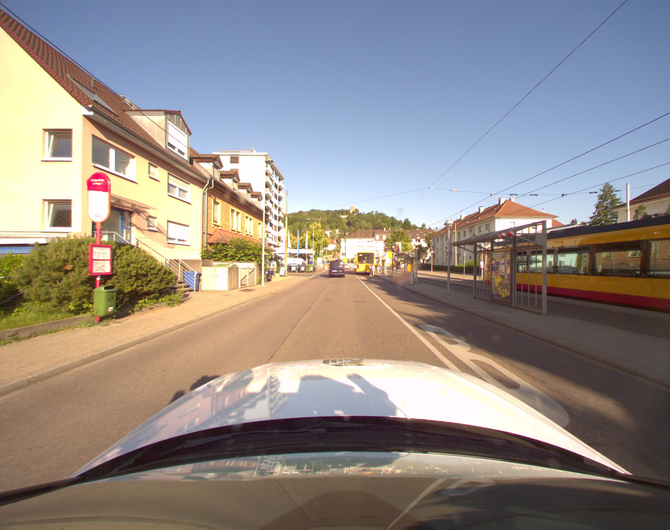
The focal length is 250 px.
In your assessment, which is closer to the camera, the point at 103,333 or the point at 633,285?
the point at 103,333

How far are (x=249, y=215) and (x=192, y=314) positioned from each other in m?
21.2

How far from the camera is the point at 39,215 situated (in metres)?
10.0

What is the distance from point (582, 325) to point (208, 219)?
2099 centimetres

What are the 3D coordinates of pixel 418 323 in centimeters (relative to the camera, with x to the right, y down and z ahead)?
(208, 156, 660)

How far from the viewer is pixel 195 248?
1737 cm

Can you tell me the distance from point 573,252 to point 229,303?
15.2 m

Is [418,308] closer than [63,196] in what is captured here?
Yes

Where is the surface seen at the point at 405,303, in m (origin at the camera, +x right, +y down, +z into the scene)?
(2.62, 1.60, 10.04)

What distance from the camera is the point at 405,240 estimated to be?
72.0 m

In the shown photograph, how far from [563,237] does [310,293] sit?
1287cm

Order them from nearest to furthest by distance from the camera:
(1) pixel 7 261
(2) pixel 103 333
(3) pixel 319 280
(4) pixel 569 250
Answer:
(2) pixel 103 333 → (1) pixel 7 261 → (4) pixel 569 250 → (3) pixel 319 280

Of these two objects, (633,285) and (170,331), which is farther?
(633,285)

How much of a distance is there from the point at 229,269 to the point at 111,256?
23.0 ft

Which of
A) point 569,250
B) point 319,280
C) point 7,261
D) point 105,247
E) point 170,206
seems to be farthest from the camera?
point 319,280

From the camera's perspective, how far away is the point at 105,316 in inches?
240

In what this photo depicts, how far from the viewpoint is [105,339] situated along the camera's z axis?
5.07m

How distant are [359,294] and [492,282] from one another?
622 centimetres

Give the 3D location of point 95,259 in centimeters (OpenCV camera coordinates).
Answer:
(-585, -10, 600)

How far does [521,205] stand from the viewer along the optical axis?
4751 centimetres

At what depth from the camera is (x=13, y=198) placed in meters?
9.98

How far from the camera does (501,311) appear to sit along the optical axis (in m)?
8.05

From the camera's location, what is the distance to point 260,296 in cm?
1284
